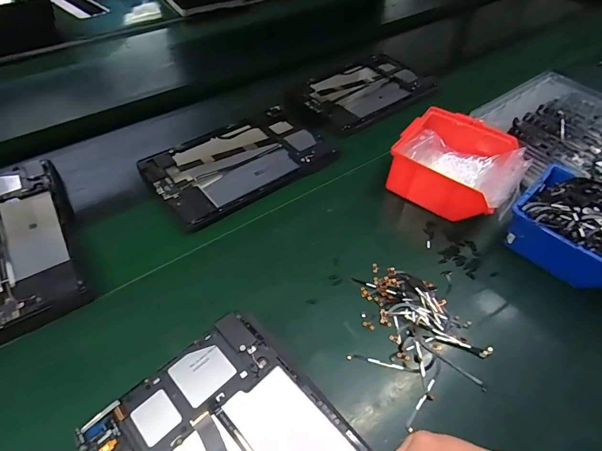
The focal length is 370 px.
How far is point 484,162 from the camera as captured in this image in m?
0.482

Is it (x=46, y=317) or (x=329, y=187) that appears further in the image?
(x=329, y=187)

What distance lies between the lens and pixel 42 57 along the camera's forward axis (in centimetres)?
78.2

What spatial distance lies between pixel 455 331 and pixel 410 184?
0.591 ft

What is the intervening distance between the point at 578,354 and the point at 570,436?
0.082 m

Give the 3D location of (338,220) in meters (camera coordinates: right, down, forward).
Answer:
(0.046, -0.007, 0.445)

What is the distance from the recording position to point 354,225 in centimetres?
44.0

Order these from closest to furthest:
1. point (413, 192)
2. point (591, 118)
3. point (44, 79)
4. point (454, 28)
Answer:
point (413, 192), point (591, 118), point (44, 79), point (454, 28)

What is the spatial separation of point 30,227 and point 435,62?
1.555 m

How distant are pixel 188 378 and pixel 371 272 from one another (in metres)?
0.212

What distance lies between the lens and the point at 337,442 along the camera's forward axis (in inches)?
10.98

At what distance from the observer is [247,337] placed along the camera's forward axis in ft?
1.061

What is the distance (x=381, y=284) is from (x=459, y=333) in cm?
8.9

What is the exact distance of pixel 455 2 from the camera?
137.7 centimetres

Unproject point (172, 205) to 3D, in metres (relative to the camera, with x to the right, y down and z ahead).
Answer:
(-0.157, -0.025, 0.448)

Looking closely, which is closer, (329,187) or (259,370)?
(259,370)

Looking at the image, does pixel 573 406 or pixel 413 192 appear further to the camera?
pixel 413 192

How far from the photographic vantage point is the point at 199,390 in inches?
11.70

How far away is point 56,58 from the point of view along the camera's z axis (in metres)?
0.802

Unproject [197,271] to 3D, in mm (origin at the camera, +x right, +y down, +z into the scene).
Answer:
(-118, 52, 416)

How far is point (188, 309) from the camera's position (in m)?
0.400

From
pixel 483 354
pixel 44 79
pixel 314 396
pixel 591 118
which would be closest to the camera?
pixel 314 396

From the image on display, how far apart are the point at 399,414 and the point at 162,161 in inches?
16.48
